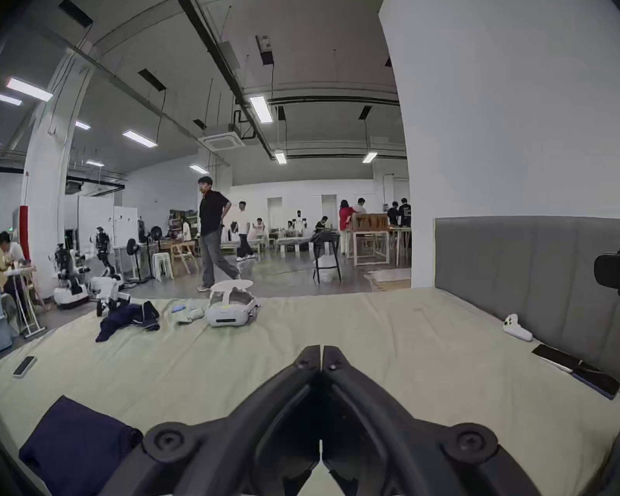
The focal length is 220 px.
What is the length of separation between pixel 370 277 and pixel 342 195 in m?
3.985

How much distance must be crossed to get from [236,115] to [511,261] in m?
6.278

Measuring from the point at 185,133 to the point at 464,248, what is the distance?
7731mm

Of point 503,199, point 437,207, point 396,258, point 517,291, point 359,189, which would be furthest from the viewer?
point 359,189

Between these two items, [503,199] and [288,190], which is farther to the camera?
[288,190]

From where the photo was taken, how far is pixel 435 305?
0.812 meters

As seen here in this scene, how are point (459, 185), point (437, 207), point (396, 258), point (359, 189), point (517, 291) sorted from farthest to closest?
1. point (359, 189)
2. point (396, 258)
3. point (437, 207)
4. point (459, 185)
5. point (517, 291)

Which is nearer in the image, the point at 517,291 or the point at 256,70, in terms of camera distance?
the point at 517,291

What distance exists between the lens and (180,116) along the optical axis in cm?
548.8

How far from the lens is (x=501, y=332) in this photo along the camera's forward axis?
489 mm

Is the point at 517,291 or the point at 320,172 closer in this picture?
the point at 517,291

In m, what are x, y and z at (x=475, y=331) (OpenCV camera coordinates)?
(0.525, 0.262, 0.540)

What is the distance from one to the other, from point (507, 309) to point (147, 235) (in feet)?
18.080

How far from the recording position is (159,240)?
435.8 centimetres

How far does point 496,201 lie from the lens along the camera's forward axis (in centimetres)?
63.8

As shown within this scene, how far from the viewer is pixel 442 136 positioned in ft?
3.177

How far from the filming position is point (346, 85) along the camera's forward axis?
4616mm

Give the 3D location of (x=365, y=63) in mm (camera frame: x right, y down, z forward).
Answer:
(1292, -4652, 4183)

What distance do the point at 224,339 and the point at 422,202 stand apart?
136.3cm

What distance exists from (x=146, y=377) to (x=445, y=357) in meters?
0.774

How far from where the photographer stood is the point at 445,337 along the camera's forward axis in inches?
21.47

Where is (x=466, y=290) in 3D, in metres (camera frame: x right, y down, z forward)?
(0.680, 0.179, 0.793)

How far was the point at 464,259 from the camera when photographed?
0.806 meters
